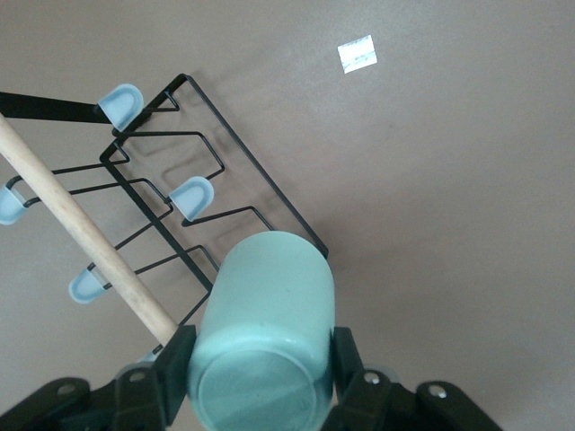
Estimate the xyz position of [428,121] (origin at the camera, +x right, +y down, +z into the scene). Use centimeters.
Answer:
(12.5, -8.6, 31.3)

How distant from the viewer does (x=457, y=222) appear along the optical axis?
32.9cm

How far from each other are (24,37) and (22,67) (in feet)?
0.10

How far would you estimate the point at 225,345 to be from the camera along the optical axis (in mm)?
129

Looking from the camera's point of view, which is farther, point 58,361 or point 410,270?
point 58,361

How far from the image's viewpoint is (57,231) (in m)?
0.41

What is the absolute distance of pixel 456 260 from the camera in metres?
0.34

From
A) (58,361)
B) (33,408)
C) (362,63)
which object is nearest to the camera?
(33,408)

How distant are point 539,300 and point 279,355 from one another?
0.32m

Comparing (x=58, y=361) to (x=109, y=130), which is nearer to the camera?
(x=109, y=130)

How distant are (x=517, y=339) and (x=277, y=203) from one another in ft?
0.91

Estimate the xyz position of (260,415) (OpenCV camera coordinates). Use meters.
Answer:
(-0.012, 0.077, 0.134)

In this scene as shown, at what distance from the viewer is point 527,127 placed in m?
0.30

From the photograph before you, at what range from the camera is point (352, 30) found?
0.31 meters

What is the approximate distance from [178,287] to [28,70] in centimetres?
28.3

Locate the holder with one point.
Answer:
[181,211]

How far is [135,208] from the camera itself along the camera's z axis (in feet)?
1.26

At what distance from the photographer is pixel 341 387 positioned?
124 millimetres
